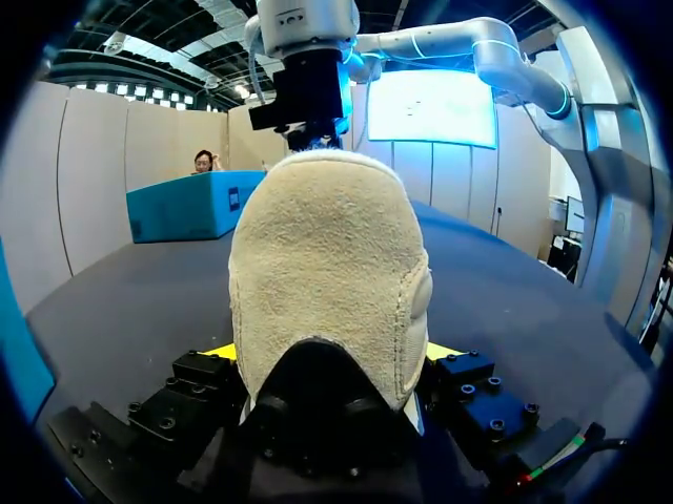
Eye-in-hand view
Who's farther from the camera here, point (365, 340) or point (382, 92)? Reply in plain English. Point (382, 92).
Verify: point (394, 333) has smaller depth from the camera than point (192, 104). yes
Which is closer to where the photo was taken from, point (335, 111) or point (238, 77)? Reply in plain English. Pretty sure it's point (335, 111).
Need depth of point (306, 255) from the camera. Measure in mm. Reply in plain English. I'd say 67 millimetres.
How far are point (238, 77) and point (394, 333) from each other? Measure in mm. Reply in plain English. Estimated: 4931 millimetres.
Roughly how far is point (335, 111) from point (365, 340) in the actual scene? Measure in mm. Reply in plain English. Close to 205 millimetres.
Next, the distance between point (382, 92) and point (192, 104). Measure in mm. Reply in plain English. The distance is about 3930 millimetres.
